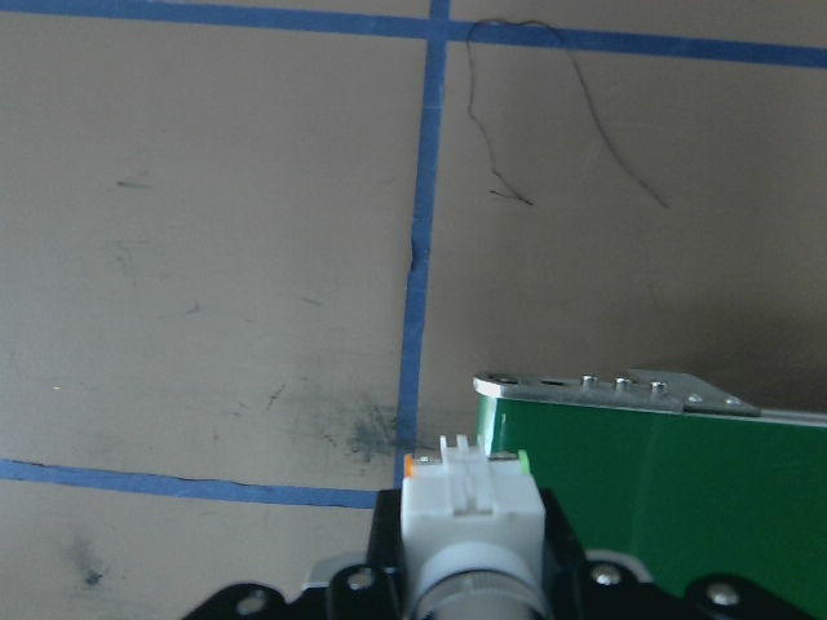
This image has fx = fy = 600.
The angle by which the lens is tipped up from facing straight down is 6°.
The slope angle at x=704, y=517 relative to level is 1°.
